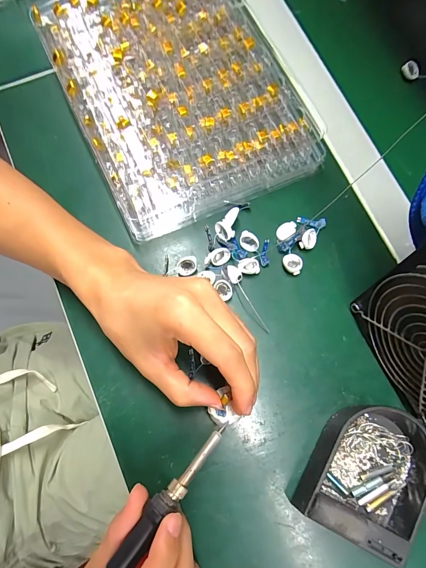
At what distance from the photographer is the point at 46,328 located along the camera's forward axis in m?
0.577

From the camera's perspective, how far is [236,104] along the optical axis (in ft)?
1.113

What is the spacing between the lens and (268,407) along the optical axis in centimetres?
24.9

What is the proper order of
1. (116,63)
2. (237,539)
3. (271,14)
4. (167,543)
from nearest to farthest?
1. (167,543)
2. (237,539)
3. (116,63)
4. (271,14)

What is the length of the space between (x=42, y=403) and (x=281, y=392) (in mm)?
327

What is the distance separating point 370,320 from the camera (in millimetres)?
257

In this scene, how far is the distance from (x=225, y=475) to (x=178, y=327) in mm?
139

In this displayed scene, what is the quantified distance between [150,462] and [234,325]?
0.137 metres

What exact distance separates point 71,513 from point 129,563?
0.727 feet

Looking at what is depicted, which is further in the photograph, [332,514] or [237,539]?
[237,539]

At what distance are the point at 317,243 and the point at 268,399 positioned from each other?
0.497 ft

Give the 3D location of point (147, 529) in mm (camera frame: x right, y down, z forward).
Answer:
(-42, 157, 172)

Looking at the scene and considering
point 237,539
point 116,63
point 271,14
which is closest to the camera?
point 237,539

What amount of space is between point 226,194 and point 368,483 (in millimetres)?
276

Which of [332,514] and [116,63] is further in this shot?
[116,63]

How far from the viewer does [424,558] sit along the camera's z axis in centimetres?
20.6

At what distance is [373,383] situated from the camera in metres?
0.258

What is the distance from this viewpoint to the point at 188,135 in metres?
0.330

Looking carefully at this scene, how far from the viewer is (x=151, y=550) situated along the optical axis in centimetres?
15.8

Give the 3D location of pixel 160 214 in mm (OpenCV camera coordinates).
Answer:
(-48, -57, 303)

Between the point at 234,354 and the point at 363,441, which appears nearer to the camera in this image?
the point at 234,354

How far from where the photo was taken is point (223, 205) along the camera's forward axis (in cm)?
31.7

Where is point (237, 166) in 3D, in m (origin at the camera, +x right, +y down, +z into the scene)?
(0.021, -0.099, 0.315)
